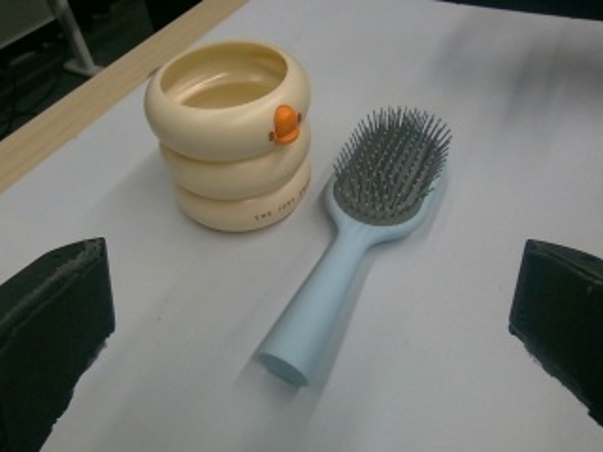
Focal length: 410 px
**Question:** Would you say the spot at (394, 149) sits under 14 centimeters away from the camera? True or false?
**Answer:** false

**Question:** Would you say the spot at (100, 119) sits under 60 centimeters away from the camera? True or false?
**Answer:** true

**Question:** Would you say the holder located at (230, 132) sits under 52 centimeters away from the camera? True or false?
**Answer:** true

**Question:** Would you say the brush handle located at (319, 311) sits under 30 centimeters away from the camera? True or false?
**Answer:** true

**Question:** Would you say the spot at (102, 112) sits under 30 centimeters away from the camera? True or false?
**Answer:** false

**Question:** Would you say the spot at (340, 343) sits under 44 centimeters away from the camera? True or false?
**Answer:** true

